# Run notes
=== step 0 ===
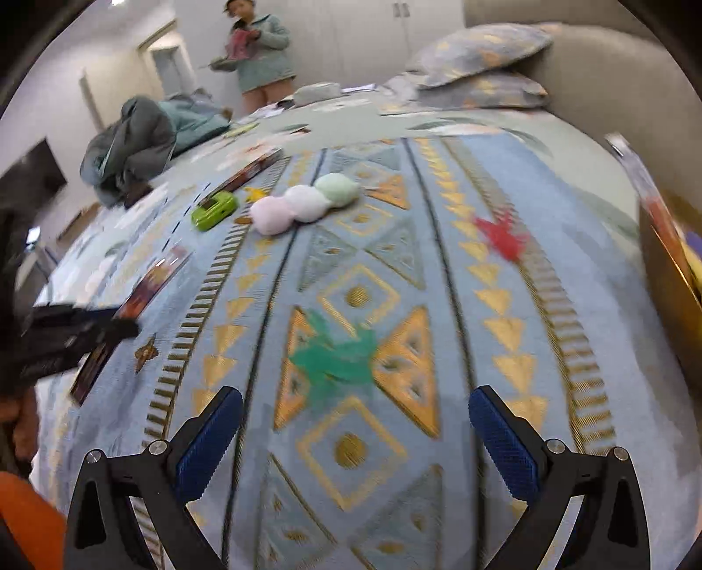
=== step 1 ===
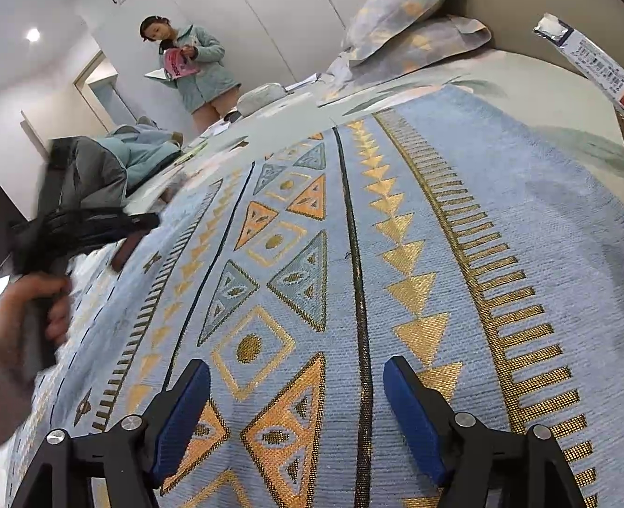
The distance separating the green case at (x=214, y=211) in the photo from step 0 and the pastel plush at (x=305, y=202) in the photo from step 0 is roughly 5.3 inches.
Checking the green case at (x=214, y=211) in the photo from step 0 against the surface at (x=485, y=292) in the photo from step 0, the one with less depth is the surface at (x=485, y=292) in the photo from step 0.
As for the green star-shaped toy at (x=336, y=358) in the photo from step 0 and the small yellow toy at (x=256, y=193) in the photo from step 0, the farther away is the small yellow toy.
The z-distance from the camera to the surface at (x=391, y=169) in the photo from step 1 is 9.1 inches.
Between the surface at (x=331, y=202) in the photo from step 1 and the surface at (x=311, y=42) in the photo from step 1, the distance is 76.2 inches.
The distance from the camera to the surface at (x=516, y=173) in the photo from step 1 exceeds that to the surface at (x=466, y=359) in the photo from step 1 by 2.5 inches.
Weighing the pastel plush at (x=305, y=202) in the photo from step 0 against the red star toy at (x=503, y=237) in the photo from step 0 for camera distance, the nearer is the red star toy.
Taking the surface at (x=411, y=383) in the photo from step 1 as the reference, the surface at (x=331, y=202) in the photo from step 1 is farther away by 5.8 inches.
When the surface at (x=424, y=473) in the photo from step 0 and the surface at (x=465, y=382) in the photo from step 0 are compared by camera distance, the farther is the surface at (x=465, y=382) in the photo from step 0.
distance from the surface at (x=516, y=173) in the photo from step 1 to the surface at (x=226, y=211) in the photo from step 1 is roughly 11.6 inches
